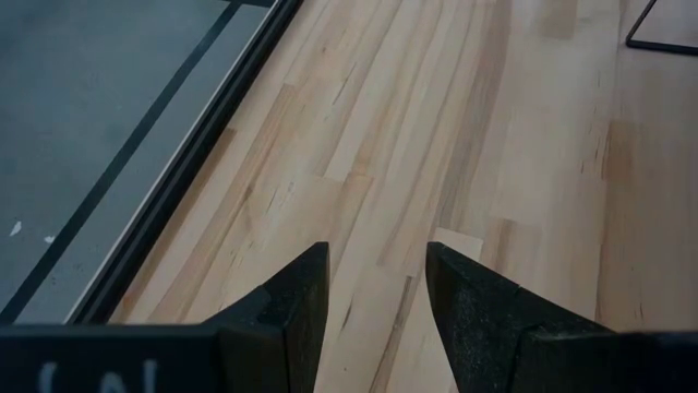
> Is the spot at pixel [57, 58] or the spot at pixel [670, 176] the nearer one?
It looks like the spot at pixel [670, 176] is nearer.
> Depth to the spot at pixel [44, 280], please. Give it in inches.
About 50.0 inches.
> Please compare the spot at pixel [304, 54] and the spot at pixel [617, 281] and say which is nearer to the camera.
I'd say the spot at pixel [617, 281].
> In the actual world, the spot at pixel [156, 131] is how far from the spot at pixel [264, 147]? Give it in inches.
Around 55.5 inches, point to point.
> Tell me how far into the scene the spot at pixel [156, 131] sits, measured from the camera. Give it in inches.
I'd estimate 60.7 inches.
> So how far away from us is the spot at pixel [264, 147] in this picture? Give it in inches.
It's roughly 15.0 inches from the lens.
